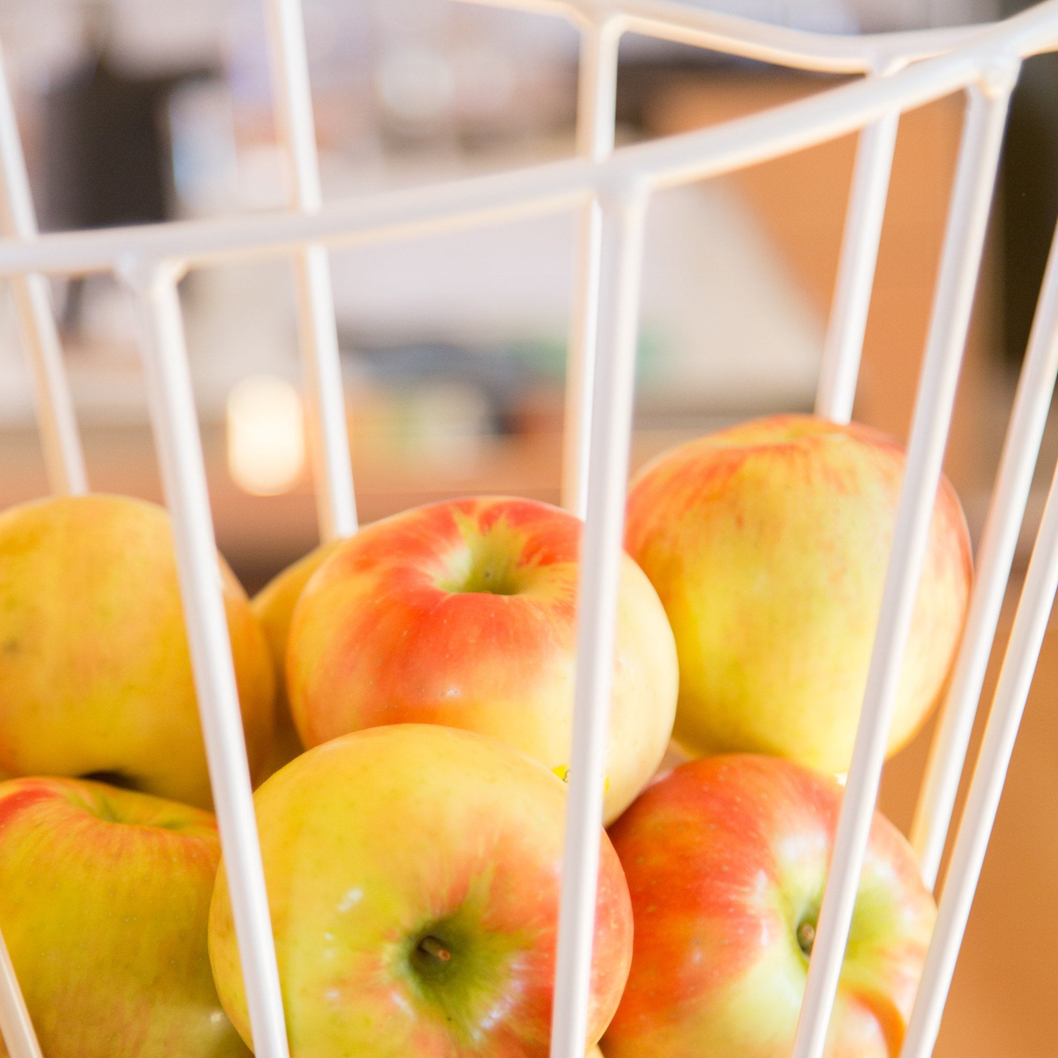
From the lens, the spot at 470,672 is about 31.3 cm away.
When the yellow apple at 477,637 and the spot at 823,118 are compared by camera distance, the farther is the yellow apple at 477,637.
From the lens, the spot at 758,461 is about 35.6 cm away.
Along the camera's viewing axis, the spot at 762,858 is 32.0 cm out.
